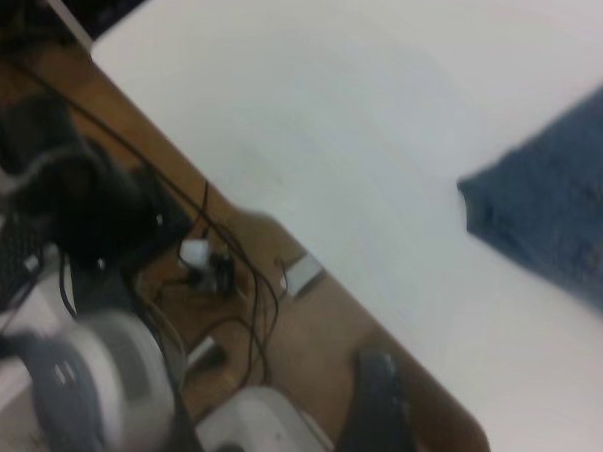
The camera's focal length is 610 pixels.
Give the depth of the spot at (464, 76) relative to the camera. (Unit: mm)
692 mm
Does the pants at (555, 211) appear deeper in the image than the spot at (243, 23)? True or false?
false
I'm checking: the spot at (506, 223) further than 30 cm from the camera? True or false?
true
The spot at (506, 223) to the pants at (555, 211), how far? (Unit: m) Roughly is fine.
0.05 m
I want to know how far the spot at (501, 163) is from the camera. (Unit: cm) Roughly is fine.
63 cm
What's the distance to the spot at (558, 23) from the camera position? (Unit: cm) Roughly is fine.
69 cm
